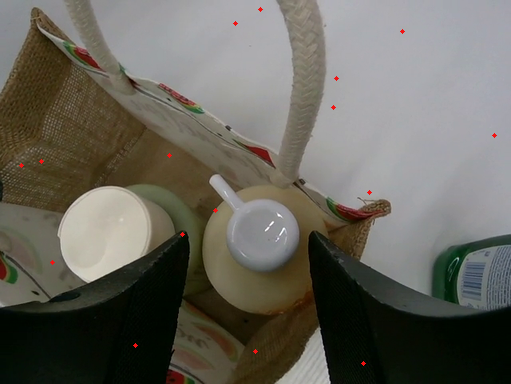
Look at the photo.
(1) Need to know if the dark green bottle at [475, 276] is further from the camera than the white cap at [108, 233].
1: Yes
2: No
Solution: 1
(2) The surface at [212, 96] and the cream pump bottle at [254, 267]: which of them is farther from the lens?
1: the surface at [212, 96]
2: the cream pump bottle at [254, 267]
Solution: 1
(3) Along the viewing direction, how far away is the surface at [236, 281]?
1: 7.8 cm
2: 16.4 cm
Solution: 2
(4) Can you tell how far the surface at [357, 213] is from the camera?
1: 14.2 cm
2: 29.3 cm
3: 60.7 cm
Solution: 1
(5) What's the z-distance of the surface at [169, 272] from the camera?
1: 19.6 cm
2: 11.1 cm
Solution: 2
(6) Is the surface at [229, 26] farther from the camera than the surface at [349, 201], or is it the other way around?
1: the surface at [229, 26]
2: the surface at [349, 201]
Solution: 1
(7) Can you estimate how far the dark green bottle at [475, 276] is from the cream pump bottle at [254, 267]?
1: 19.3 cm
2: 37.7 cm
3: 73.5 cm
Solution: 1
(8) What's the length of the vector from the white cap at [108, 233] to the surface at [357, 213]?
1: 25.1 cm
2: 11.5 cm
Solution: 2
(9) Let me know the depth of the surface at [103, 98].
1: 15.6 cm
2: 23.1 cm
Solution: 2
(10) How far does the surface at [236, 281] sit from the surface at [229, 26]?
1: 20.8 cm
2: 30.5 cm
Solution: 2
